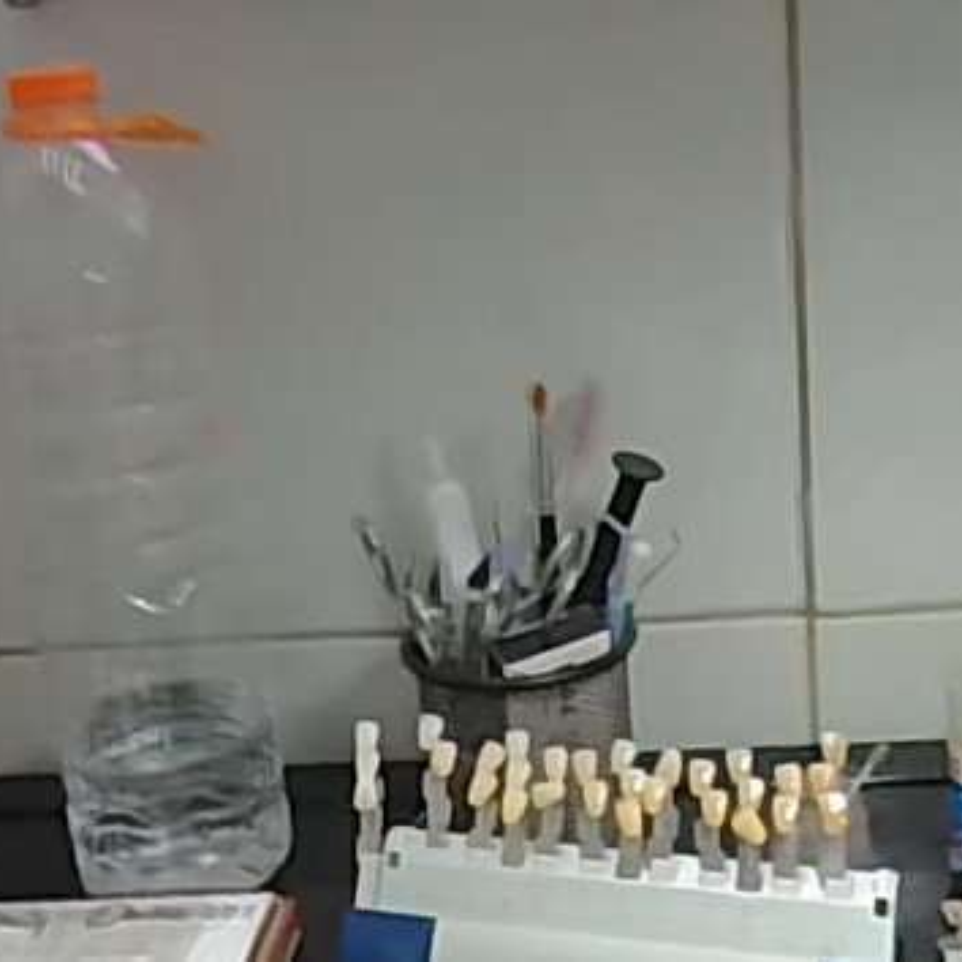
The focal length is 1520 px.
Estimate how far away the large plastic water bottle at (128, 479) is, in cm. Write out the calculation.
Edge pixels: (76, 62), (185, 891)
Real size ≈ 31.8 cm
Apparent size = √((185 − 76)² + (891 − 62)²) = 836 px
Distance from the camera = focal length × real size ÷ apparent size = 1520 × 31.8 ÷ 836 = 57.8 cm
